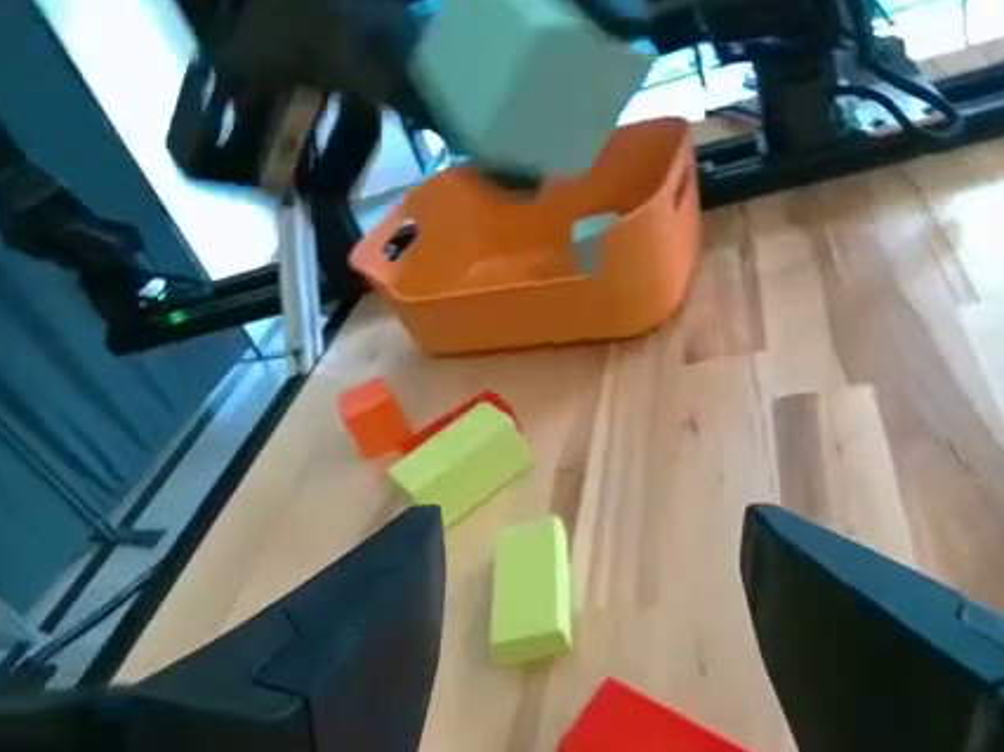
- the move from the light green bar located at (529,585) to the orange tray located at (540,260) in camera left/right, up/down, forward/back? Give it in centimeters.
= 0.8 right, then 17.3 up, then 24.7 forward
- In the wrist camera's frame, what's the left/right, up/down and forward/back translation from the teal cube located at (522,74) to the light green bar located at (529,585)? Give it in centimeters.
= 0.1 right, then 12.8 down, then 16.9 forward
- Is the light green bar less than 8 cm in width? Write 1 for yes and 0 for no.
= 1
